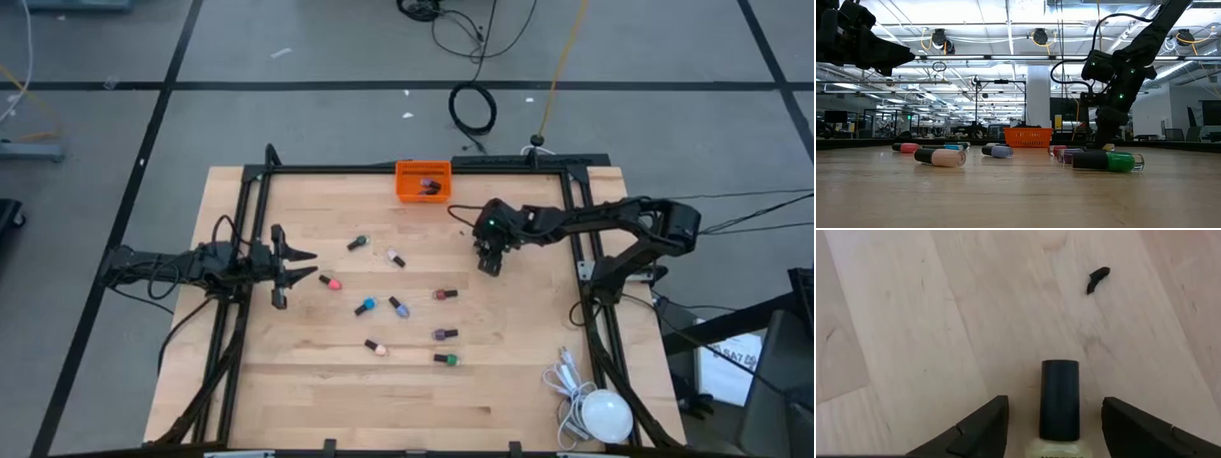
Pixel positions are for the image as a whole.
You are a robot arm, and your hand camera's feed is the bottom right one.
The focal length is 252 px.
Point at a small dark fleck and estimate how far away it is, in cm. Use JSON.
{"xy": [1097, 279], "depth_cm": 10.1}
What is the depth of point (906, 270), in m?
0.10
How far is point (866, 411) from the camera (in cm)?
9.6
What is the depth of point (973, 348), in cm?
10.0
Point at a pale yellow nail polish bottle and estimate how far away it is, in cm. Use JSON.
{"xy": [1052, 440], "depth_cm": 8.8}
